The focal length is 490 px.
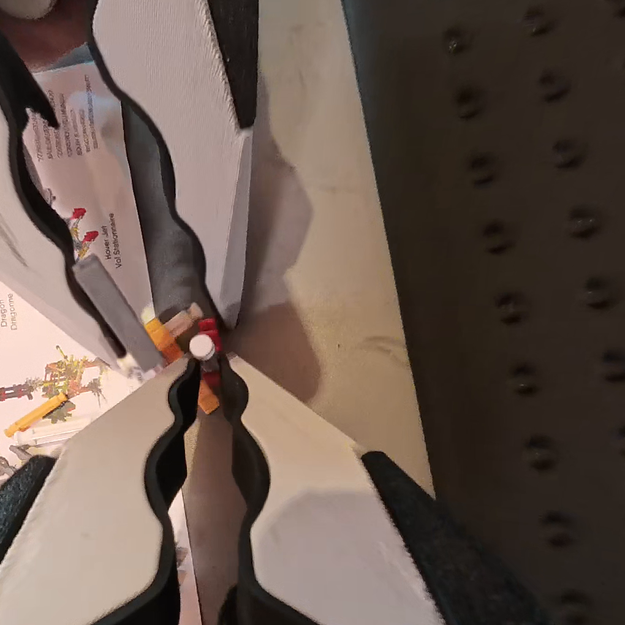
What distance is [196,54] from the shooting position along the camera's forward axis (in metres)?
0.12

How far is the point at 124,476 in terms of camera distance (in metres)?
0.08

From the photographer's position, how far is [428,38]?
0.19m

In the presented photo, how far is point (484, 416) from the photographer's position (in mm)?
156

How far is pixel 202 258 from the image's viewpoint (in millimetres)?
143

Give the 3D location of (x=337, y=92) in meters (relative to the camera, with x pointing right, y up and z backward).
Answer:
(0.005, 0.075, -0.204)

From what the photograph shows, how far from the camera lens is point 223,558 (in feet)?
0.50

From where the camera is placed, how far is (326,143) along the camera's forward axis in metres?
0.20

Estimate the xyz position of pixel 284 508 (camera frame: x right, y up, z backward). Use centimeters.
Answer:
(-0.5, -3.4, -7.9)

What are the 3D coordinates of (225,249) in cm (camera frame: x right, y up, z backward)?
(-2.6, 1.6, -14.3)

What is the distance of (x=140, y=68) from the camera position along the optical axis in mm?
115

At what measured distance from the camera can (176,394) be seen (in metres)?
0.11
